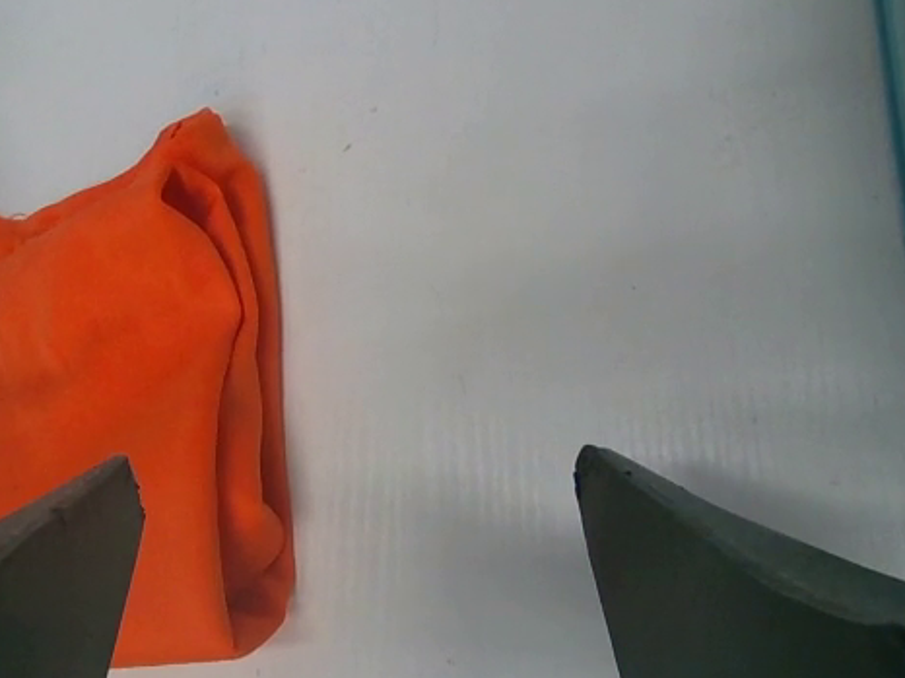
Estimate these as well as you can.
Input: Is the orange cloth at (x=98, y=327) beyond where the jaws end up after a 30 cm advance along their pointing direction?
Output: no
Input: Give the horizontal offset in the image from the fingertips to the orange cloth. Round it. Tell me briefly.
Output: Looks like 10 cm to the left.
